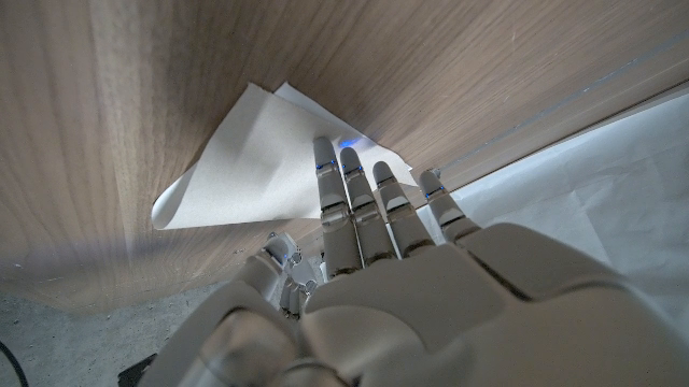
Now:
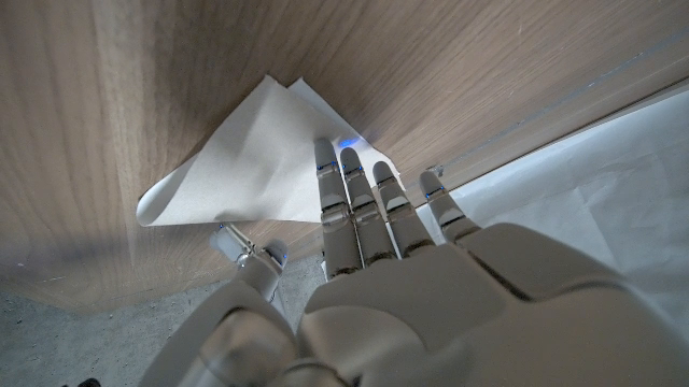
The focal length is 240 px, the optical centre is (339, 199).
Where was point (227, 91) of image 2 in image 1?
[224, 96]
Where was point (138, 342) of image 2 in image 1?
[135, 343]
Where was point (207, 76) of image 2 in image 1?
[204, 81]
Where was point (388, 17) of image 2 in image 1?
[382, 25]
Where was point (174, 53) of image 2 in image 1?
[171, 59]
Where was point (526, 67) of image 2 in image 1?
[521, 72]
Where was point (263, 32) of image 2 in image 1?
[259, 39]
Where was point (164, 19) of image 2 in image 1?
[161, 27]
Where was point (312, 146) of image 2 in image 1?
[311, 146]
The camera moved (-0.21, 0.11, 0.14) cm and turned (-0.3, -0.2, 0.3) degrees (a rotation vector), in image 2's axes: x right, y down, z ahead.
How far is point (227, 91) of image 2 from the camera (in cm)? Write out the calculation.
Match in image 1: (224, 96)
Lens distortion: small, but non-square pixels can throw off triangulation
Depth by eye ≈ 11.1 cm
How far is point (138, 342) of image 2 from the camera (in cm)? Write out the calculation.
Match in image 1: (135, 343)
Lens distortion: small, but non-square pixels can throw off triangulation
Depth by eye ≈ 67.2 cm
